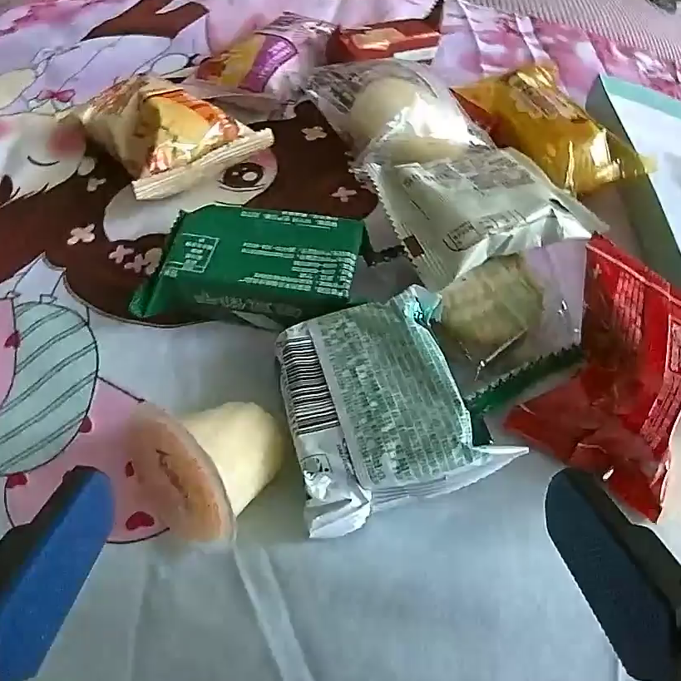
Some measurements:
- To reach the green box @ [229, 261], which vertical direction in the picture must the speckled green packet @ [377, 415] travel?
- Up
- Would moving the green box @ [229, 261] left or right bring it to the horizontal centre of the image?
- Right
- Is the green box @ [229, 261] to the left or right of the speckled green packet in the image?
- Left
